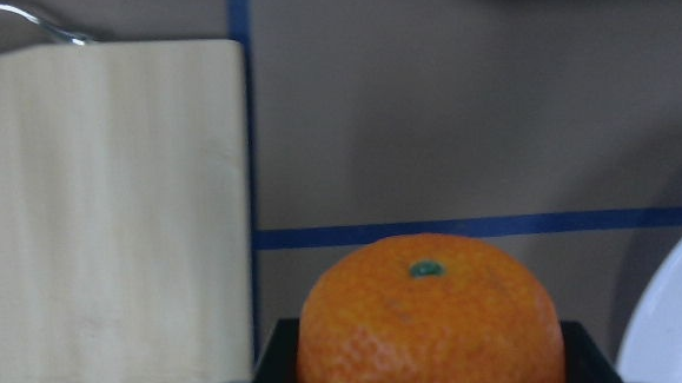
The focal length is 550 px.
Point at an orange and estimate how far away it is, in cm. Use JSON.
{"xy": [430, 338], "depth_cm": 12.7}
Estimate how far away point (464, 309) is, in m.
0.133
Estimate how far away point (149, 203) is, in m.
0.240
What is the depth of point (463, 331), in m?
0.128
